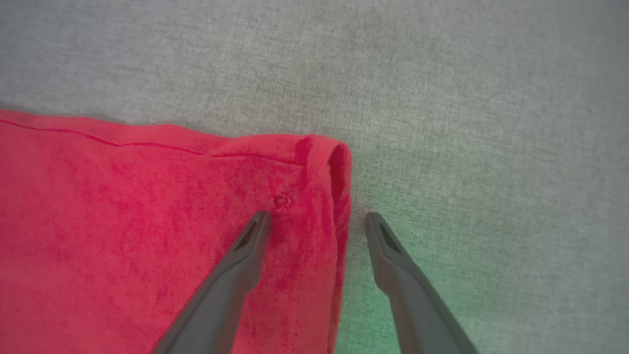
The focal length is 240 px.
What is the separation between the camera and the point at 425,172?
0.117 metres

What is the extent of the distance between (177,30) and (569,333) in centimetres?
25.1

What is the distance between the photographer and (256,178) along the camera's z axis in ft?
0.352

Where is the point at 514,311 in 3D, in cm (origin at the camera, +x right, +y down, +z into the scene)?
(9.7, 6.5, 11.2)

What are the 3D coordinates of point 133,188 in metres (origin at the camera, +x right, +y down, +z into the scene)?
(-0.078, 0.005, 0.105)

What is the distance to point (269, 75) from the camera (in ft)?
0.391

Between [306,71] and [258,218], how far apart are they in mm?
76

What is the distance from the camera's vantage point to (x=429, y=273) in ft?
0.366

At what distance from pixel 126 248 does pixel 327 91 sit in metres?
0.115

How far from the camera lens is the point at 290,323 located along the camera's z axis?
101mm

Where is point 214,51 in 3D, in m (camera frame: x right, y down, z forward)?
(-0.049, -0.063, 0.120)

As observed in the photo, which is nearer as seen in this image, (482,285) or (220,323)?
(220,323)

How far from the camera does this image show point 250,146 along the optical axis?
108mm

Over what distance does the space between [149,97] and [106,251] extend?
0.072 m

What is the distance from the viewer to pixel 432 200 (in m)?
0.116

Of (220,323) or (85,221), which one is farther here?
(85,221)

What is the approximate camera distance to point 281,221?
0.106m

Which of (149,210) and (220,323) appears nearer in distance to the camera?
(220,323)

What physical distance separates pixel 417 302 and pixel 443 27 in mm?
141

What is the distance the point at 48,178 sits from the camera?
0.336 feet
